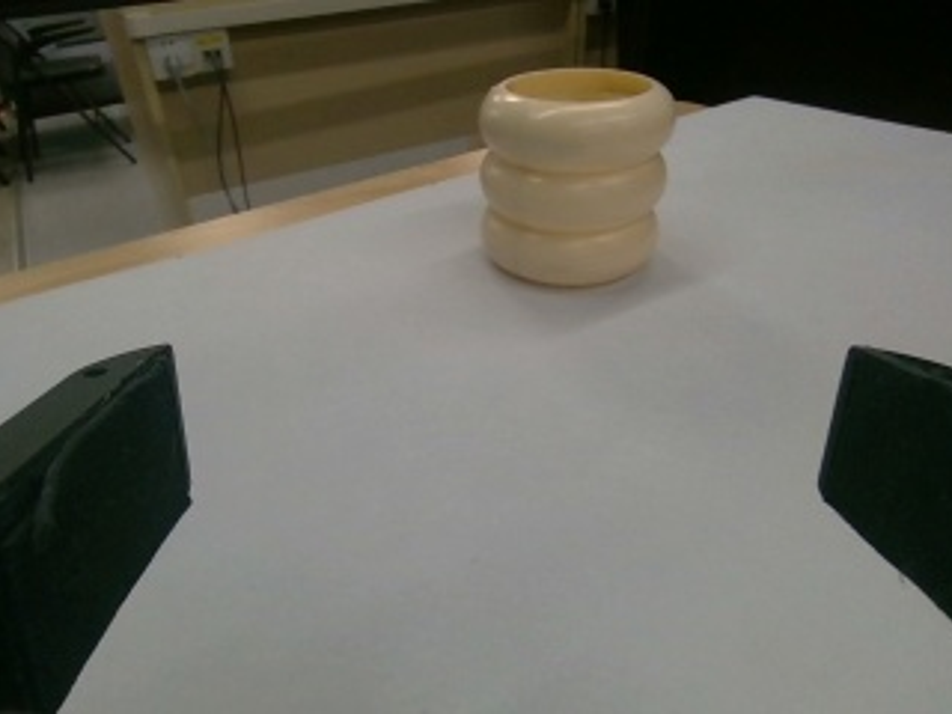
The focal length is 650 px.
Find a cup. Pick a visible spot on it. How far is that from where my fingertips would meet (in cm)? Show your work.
Where the fingertips would meet: at (492, 368), depth ≈ 11.2 cm
Cup: at (578, 177), depth ≈ 32.7 cm
Forward = object depth - fingertip depth = 32.7 - 11.2 = 21.5 cm
Right of the fingertips ≈ 6.3 cm
Down from the fingertips ≈ -9.3 cm
Distance = √(forward² + right² + down²) = √(21.5² + 6.3² + (-9.3)²) = 24.3 cm
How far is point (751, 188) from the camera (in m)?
0.466
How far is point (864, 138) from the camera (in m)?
0.540
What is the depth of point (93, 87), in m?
2.799
